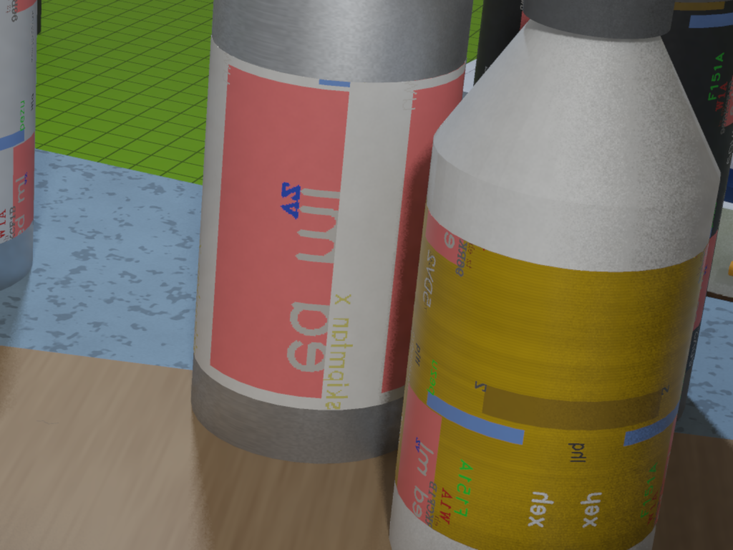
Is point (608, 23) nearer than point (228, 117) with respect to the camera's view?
Yes

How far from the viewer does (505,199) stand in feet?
1.09

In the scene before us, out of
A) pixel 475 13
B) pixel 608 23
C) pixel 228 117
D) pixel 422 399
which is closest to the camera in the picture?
pixel 608 23

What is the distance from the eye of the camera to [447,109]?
15.67 inches

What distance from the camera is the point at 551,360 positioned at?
340 millimetres

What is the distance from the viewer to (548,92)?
1.091 ft

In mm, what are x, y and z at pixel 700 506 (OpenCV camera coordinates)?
(82, 57, 417)

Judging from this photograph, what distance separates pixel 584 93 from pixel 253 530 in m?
0.13

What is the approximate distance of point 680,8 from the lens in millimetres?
396

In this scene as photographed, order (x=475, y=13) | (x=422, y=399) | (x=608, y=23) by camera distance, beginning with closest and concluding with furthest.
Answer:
(x=608, y=23), (x=422, y=399), (x=475, y=13)

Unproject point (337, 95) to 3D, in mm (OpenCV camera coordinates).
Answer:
(-7, -40, 381)

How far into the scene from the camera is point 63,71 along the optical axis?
2821 mm

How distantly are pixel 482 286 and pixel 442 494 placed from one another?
5.0 cm

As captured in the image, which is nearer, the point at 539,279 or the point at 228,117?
the point at 539,279

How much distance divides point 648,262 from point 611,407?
3.2cm

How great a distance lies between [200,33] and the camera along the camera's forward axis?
10.200ft

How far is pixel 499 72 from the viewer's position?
0.34 meters

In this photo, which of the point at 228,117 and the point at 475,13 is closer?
the point at 228,117

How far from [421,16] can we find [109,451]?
0.13m

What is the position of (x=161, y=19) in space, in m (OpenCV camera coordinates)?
(-0.383, -0.476, 3.170)

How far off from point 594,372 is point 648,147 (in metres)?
0.05

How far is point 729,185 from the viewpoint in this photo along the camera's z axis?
1514mm

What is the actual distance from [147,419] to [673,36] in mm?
161
